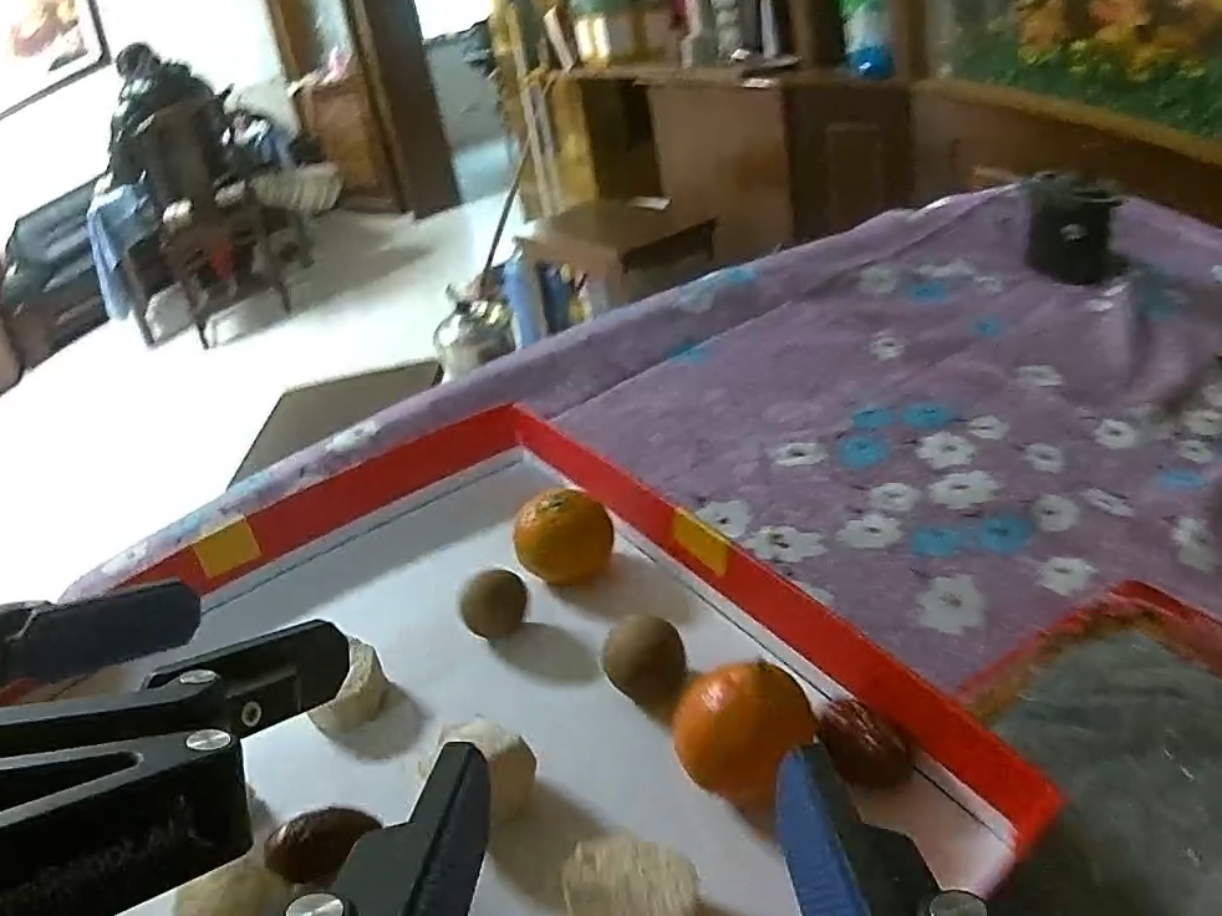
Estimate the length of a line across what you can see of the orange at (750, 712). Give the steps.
Physical size ≈ 3.3 cm
Opposite edges: (699, 785), (781, 669)
Apparent size = √((781 − 699)² + (785 − 669)²) = 142 px
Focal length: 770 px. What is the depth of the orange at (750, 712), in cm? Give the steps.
Distance = focal length × physical size / apparent size = 770 × 3.3 / 142 = 17.9 cm
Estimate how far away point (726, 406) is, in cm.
34.5
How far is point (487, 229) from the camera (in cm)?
307.0
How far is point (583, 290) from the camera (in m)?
1.96
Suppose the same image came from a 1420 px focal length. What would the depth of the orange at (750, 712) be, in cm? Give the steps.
Distance = focal length × physical size / apparent size = 1420 × 3.3 / 142 = 33.0 cm
